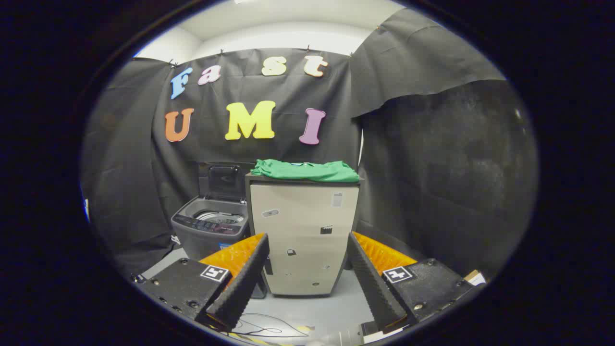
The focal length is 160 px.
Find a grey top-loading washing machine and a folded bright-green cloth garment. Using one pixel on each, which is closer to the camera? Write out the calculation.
Grey top-loading washing machine: at (211, 228), depth ≈ 45.9 cm
Folded bright-green cloth garment: at (304, 170), depth ≈ 54.0 cm
Comparison: 45.9 < 54.0
Closer: grey top-loading washing machine
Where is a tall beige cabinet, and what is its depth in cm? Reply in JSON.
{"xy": [303, 235], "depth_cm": 48.7}
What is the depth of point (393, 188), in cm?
74.4
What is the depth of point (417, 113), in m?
0.506
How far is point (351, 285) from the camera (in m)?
0.724
